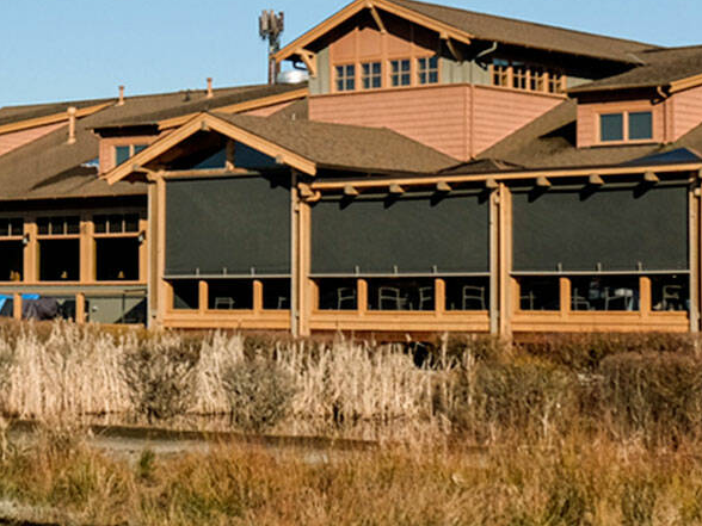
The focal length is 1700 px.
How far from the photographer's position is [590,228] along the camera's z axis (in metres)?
33.6

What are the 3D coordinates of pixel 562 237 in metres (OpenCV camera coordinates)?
(4.01, -0.49, 33.85)

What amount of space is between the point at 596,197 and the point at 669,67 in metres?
8.31

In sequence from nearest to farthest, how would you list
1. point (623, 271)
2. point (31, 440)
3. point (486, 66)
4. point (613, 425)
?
point (613, 425) < point (31, 440) < point (623, 271) < point (486, 66)

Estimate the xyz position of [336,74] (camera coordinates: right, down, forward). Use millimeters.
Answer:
(-408, -4651, 42269)

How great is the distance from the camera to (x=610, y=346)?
2490cm

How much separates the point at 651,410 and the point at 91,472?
263 inches

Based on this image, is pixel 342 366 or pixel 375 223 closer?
pixel 342 366

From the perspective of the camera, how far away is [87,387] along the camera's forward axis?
25.4 meters

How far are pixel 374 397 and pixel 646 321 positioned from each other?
1016 centimetres

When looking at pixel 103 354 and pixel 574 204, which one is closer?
pixel 103 354

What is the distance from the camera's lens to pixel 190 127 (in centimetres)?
3741

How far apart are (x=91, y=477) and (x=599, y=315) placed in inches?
582

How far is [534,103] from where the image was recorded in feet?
137

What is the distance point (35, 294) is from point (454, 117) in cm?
1196

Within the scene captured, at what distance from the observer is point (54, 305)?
41.0 metres

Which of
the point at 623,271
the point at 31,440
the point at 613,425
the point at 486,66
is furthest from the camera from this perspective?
the point at 486,66

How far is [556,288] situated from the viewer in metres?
34.9

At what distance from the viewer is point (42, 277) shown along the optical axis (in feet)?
158

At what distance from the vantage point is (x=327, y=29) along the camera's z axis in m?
42.1

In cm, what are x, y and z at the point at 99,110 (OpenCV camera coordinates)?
(-774, -473, 5196)

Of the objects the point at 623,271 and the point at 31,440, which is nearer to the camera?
the point at 31,440

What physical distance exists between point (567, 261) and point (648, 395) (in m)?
12.9
